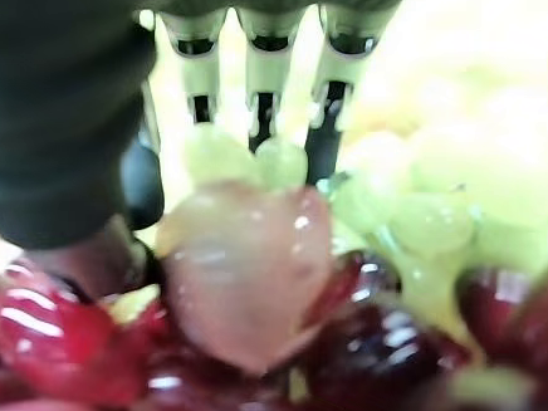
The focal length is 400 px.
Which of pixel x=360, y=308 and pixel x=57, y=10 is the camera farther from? Pixel x=360, y=308 is farther.
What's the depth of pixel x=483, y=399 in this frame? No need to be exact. That's 0.07 m.
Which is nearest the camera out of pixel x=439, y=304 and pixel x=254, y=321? Pixel x=254, y=321 is closer to the camera.
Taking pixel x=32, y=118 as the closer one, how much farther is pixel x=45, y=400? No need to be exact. I'd say 0.03 m.
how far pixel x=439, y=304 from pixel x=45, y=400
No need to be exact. Estimated: 0.12 m.
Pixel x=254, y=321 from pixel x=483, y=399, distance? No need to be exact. Looks like 0.05 m.
